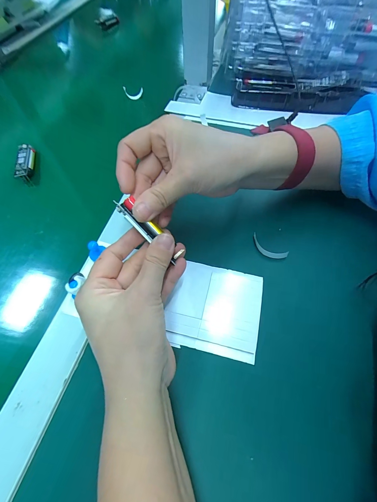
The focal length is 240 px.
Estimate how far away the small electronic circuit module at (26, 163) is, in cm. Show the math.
Edges: (29, 145), (24, 181)
Real size ≈ 5.0 cm
Size in the image = √((29 − 24)² + (181 − 145)²) = 36 px
Depth = focal length × real size ÷ size in the image = 240 × 5.0 ÷ 36 = 33.3 cm
